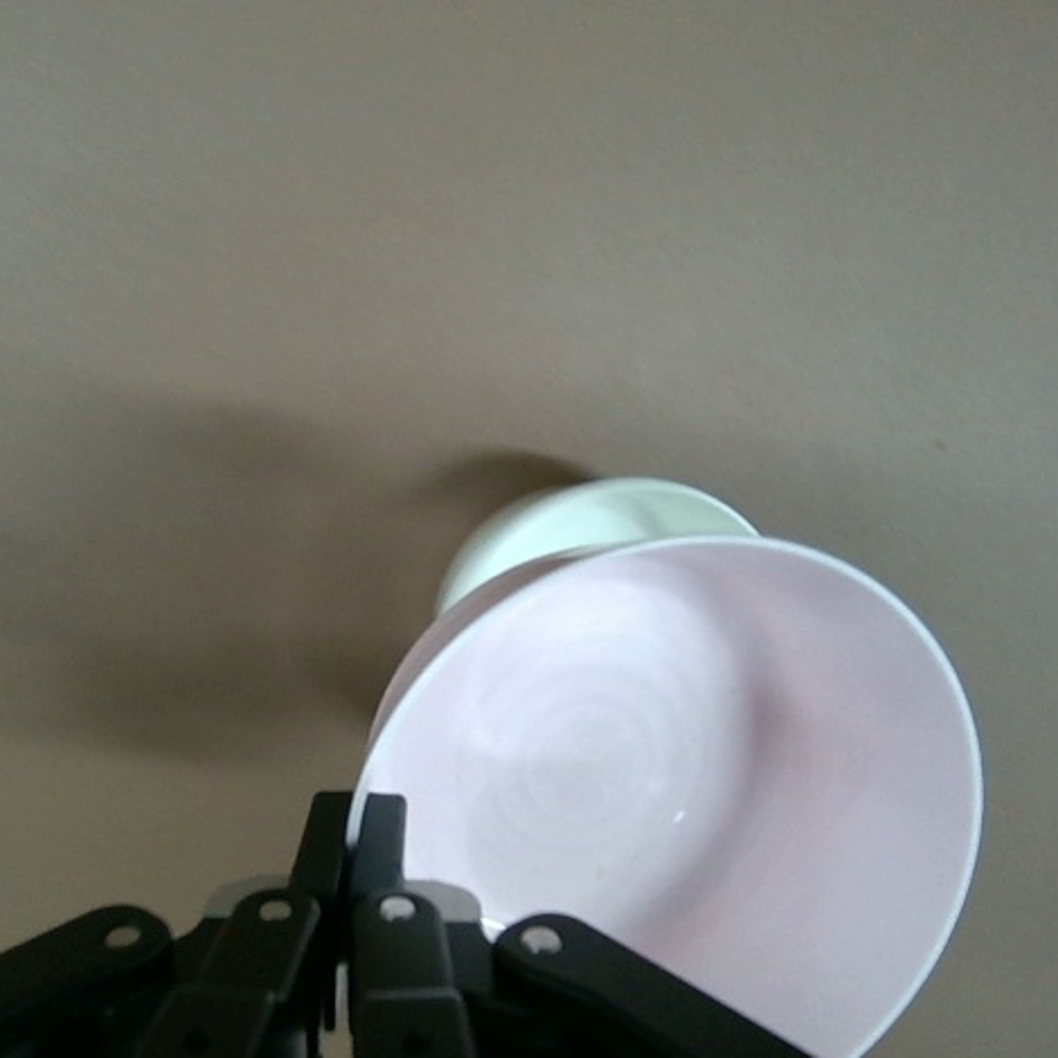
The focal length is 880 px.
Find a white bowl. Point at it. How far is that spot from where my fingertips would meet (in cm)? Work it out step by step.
Where the fingertips would meet: pixel (357, 879), depth ≈ 16.4 cm
White bowl: pixel (698, 743), depth ≈ 18.8 cm
Ahead = object depth - fingertip depth = 18.8 - 16.4 = 2.4 cm
Right of the fingertips ≈ 7.2 cm
Down from the fingertips ≈ -2.0 cm
Distance = √(ahead² + right² + down²) = √(2.4² + 7.2² + (-2.0)²) = 7.8 cm
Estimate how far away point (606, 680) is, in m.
0.184
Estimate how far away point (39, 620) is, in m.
0.280
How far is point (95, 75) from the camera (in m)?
0.244
